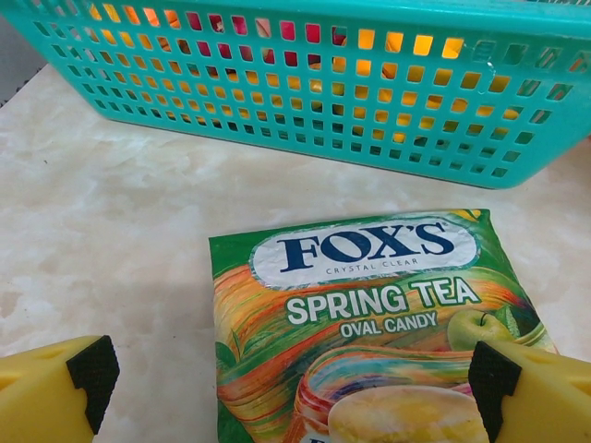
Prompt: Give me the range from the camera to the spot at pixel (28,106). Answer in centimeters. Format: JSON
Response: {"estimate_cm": 27.9}

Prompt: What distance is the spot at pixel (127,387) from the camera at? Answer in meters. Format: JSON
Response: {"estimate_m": 0.148}

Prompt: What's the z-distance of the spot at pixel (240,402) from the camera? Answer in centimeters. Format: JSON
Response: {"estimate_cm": 12.5}

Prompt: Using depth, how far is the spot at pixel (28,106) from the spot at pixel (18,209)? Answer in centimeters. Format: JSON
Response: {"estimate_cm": 11.4}

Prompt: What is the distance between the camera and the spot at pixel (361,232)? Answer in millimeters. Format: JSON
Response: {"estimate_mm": 166}

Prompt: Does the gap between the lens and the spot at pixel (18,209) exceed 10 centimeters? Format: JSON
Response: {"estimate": true}

